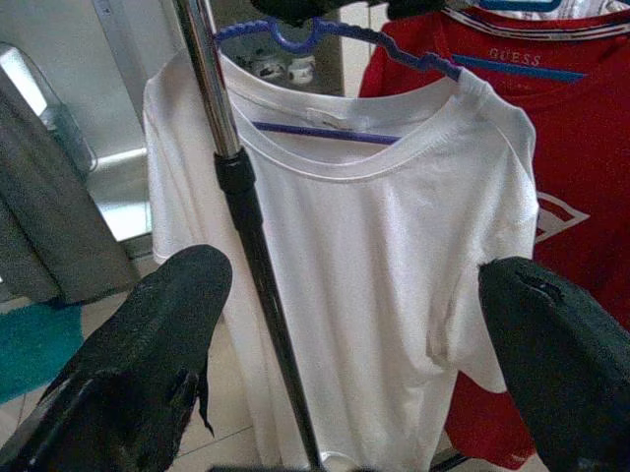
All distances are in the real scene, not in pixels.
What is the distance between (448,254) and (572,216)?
16.2 cm

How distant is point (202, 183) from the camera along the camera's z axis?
1.334 feet

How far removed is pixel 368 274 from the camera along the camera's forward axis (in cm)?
42.5

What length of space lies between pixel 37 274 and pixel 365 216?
3.277 ft

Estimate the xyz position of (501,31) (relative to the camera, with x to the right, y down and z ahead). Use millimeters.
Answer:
(175, -197, 381)

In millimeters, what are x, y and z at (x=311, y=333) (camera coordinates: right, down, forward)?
(-9, 124, 514)

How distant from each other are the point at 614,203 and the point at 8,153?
108.8 cm

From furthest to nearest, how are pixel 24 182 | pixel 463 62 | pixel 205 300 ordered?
pixel 24 182 → pixel 463 62 → pixel 205 300

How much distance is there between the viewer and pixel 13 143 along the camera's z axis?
34.05 inches

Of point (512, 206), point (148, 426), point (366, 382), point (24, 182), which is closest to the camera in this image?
point (148, 426)

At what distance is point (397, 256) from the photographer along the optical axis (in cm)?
39.5

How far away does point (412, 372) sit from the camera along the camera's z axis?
1.651ft

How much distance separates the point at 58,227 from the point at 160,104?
786 millimetres

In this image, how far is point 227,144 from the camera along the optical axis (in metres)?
0.32

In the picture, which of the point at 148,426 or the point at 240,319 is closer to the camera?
the point at 148,426

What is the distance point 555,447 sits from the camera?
7.1cm

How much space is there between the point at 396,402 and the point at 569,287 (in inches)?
21.65

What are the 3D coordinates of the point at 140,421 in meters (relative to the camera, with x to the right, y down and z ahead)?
(-0.029, 0.030, 0.065)

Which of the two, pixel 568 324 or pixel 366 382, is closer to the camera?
pixel 568 324

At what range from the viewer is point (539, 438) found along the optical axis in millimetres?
75

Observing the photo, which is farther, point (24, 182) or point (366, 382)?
point (24, 182)

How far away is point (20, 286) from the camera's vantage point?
101.1 centimetres
